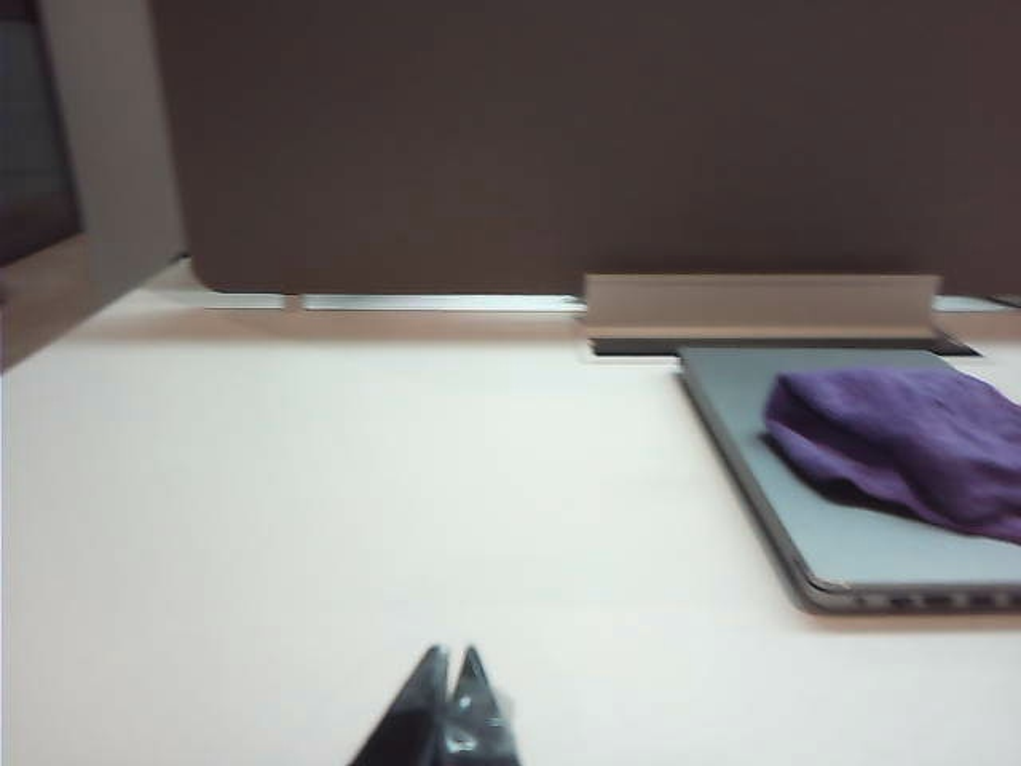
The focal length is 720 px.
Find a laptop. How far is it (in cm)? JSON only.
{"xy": [750, 433], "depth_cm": 50.6}
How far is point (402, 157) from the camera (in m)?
0.756
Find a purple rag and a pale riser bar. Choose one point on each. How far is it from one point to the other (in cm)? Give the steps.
Purple rag: pixel (902, 439), depth ≈ 42.3 cm
Pale riser bar: pixel (758, 305), depth ≈ 78.9 cm
Gap in the image plane ≈ 12.3 cm
Depth gap = 78.9 - 42.3 = 36.6 cm
Total distance = √(gap in the image plane² + depth gap²) = √(12.3² + 36.6²) = 38.6 cm
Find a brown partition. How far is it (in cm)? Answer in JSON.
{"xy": [559, 144], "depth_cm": 74.8}
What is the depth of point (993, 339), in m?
0.758
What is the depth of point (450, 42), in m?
0.707
